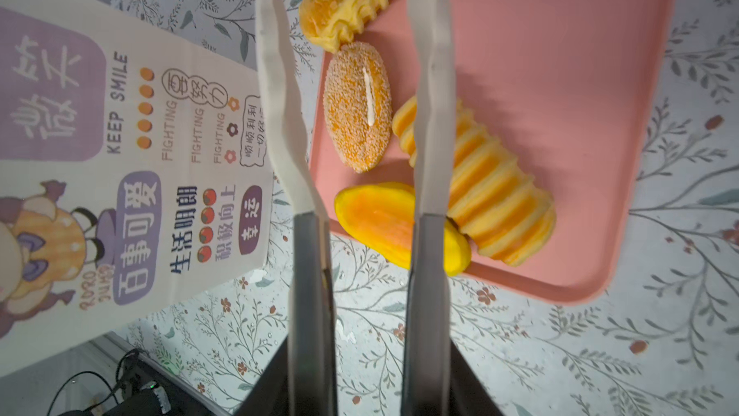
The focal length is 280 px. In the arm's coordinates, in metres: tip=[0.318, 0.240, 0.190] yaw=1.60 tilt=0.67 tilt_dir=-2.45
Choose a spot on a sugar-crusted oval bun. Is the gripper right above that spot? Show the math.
Sugar-crusted oval bun: pixel (356, 97)
Going straight down, the gripper lands at: (449, 244)
Gap right in the image ≈ -0.064 m
Gap up in the image ≈ 0.119 m
Image right, in the arm's axes = (cos(yaw), sin(yaw)) = (cos(1.60), sin(1.60)) = (-0.029, 1.000)
Image up, in the arm's axes = (-sin(yaw), cos(yaw)) = (-1.000, -0.029)
Move = gap right × image right + gap up × image up = -0.064 × (-0.029, 1.000) + 0.119 × (-1.000, -0.029) = (-0.117, -0.067) m
New position = tip + move = (0.318, 0.240) + (-0.117, -0.067) = (0.201, 0.173) m
Length of the move = √((-0.117)² + (-0.067)²) = 0.135 m
Lined up (within 0.02 m)? 0.135 ≥ 0.02, so no
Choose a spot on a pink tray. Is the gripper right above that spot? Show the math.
Pink tray: pixel (564, 6)
Going straight down, the gripper lands at: (449, 244)
Gap right in the image ≈ 0.090 m
Gap up in the image ≈ 0.177 m
Image right, in the arm's axes = (cos(yaw), sin(yaw)) = (cos(1.60), sin(1.60)) = (-0.029, 1.000)
Image up, in the arm's axes = (-sin(yaw), cos(yaw)) = (-1.000, -0.029)
Move = gap right × image right + gap up × image up = 0.090 × (-0.029, 1.000) + 0.177 × (-1.000, -0.029) = (-0.180, 0.085) m
New position = tip + move = (0.318, 0.240) + (-0.180, 0.085) = (0.138, 0.325) m
Length of the move = √((-0.180)² + 0.085²) = 0.199 m
Lined up (within 0.02 m)? 0.199 ≥ 0.02, so no
